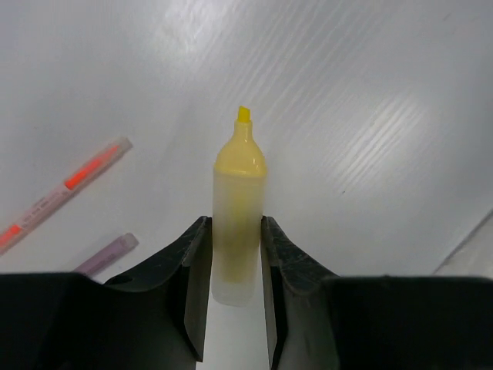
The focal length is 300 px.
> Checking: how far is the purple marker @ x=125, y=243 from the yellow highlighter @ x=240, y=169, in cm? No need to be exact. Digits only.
13
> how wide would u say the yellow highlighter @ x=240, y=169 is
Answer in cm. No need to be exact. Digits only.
2
